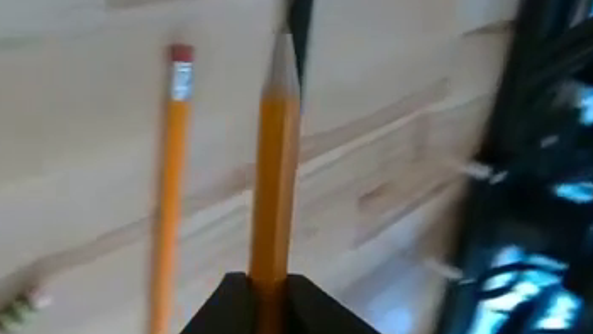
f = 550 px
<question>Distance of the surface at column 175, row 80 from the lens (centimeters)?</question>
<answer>Approximately 20.7 cm</answer>
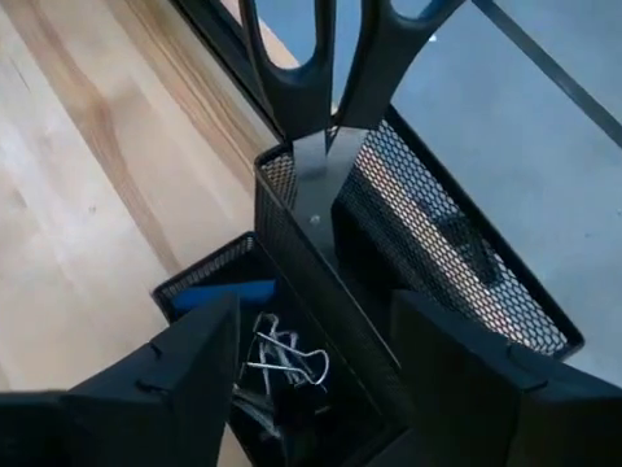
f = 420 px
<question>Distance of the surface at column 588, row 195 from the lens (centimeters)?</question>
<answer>Approximately 137.4 cm</answer>
